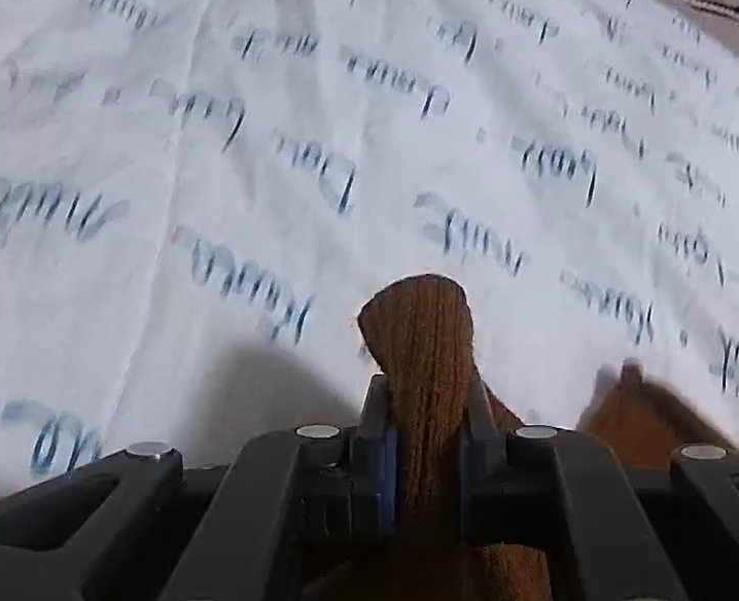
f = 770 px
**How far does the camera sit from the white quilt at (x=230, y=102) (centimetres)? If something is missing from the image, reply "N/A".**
The estimated depth of the white quilt at (x=230, y=102) from the camera is 25.1 centimeters.

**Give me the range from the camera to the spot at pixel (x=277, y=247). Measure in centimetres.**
Looking through the camera, the spot at pixel (x=277, y=247) is about 21.8 centimeters away.

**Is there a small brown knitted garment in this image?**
Yes

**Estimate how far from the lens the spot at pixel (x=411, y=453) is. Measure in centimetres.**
The spot at pixel (x=411, y=453) appears at a camera distance of 12.6 centimeters.

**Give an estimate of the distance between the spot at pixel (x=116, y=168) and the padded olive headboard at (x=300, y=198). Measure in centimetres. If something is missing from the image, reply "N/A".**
N/A

